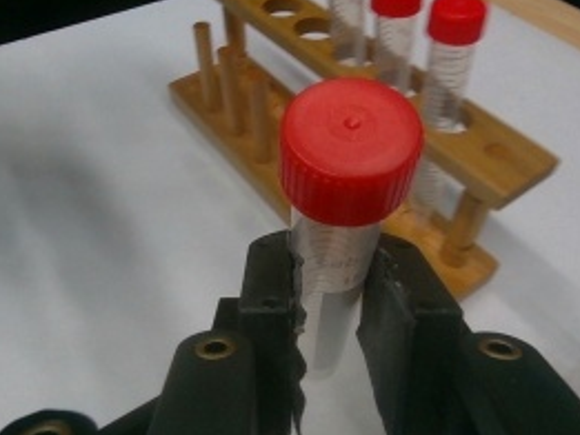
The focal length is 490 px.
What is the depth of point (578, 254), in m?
0.268
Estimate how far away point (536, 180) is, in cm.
18.8
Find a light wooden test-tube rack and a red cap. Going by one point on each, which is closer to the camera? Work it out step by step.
Light wooden test-tube rack: pixel (232, 98), depth: about 28.4 cm
Red cap: pixel (352, 127), depth: about 6.5 cm
Comparison: 6.5 < 28.4
Closer to the camera: red cap
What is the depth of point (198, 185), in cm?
30.5
